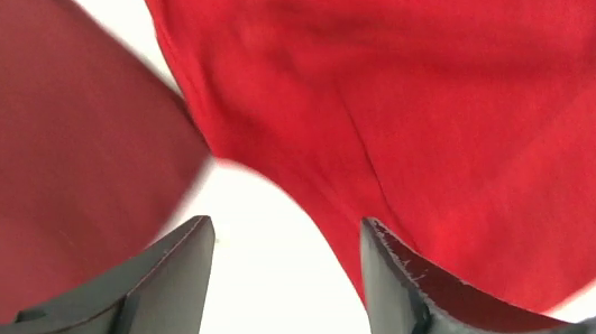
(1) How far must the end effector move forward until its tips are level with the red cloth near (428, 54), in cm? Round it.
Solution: The forward offset of the red cloth near (428, 54) from the gripper's fingertips along the gripper's axis is 10 cm.
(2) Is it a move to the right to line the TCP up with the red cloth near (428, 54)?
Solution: yes
